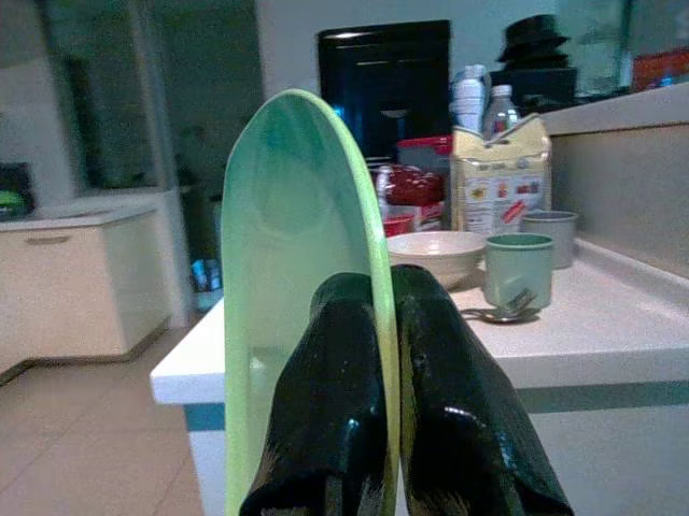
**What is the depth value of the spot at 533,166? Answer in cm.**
~70.9 centimeters

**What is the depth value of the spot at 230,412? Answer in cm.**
~23.0 centimeters

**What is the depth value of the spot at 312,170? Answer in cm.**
~15.0 centimeters

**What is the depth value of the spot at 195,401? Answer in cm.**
~41.7 centimeters

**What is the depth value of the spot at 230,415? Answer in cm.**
~22.9 centimeters

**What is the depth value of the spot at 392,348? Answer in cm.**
~7.0 centimeters

